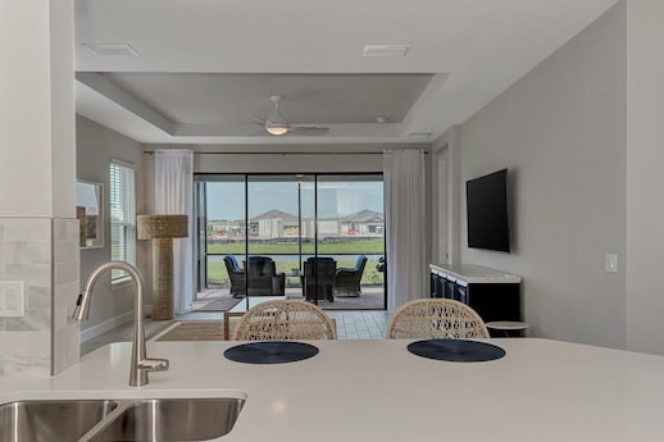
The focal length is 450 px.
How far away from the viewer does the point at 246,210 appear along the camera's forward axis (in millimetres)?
7098

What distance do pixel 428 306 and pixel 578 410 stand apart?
1.07 m

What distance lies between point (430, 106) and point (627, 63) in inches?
95.1

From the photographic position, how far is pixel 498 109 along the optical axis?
14.4 feet

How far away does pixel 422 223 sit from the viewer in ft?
22.7

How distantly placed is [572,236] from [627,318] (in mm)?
743

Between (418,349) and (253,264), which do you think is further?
(253,264)

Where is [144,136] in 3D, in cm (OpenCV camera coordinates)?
(-259, -117, 626)

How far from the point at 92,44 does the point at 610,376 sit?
342 cm

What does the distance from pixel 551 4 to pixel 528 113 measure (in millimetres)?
1254

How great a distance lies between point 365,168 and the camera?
7075 millimetres

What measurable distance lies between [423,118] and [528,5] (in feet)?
8.79

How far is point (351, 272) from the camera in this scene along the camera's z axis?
7138 mm

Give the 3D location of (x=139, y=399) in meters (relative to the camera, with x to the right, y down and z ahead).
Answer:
(-0.55, 0.51, 1.28)

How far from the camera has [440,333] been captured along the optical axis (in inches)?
83.5

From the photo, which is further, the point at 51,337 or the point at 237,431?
the point at 51,337

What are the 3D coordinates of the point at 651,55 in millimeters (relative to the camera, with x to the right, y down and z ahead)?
(1703, -880, 2423)

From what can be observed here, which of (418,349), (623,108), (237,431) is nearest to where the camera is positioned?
(237,431)

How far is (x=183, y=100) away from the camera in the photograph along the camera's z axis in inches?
206

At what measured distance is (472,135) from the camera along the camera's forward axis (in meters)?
5.21

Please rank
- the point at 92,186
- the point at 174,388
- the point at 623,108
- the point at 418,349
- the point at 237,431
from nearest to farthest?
the point at 237,431
the point at 174,388
the point at 418,349
the point at 623,108
the point at 92,186

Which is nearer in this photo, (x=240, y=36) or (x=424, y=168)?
(x=240, y=36)

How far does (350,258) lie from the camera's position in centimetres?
716
